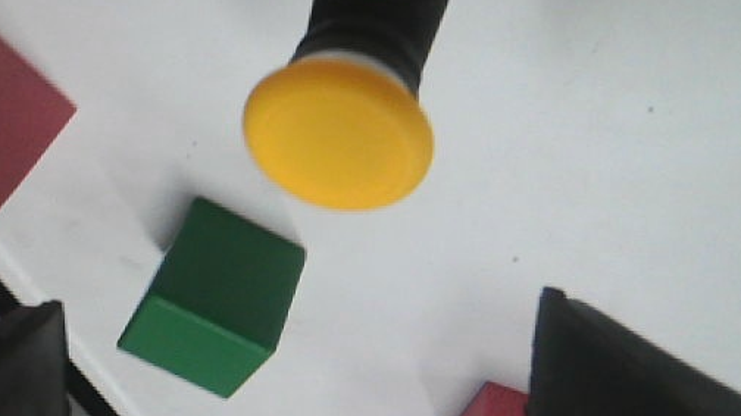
1. Would a hand coming straight in from the right edge of the frame pass the green cube at (209, 319)'s horizontal position before reaching the yellow cap at (337, 130)'s?
no
2. Which way do you tap the yellow cap at (337, 130), right or left in this view, to close the gap between it and the green cube at (209, 319)?
left
3. If the robot collected items in top-down order as shown in the photo, which of the green cube at (209, 319) or the yellow cap at (337, 130) would be collected earlier?
the yellow cap
4. Going from the bottom of the image toward the top, which do you get to later: the yellow cap at (337, 130) or the green cube at (209, 319)?
the yellow cap
